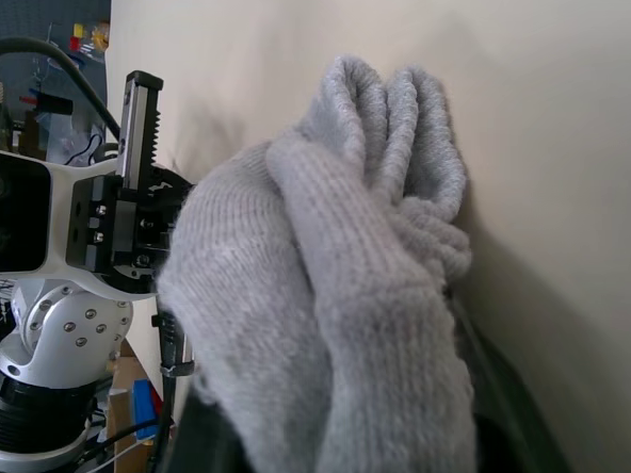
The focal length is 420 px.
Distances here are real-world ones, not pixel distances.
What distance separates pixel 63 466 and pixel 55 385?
0.074m

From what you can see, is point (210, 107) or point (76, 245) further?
point (210, 107)

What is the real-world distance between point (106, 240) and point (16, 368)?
15.1 cm

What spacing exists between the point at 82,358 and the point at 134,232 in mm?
138

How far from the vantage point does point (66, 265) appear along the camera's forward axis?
193 mm

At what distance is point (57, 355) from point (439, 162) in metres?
0.264

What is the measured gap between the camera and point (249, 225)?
0.065 m

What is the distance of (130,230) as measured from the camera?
18.0cm

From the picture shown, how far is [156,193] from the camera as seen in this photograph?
186 millimetres

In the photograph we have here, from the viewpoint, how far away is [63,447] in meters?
0.288

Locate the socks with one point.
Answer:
[328, 296]

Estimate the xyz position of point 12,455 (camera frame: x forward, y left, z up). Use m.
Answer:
(0.269, 0.195, -0.140)

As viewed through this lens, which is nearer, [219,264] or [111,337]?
[219,264]

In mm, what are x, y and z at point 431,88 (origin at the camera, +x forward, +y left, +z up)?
(104, -29, 37)

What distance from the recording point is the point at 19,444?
0.272 meters

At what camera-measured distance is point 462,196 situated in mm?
90

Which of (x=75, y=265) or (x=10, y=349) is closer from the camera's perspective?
(x=75, y=265)

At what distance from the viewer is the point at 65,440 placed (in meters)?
0.288
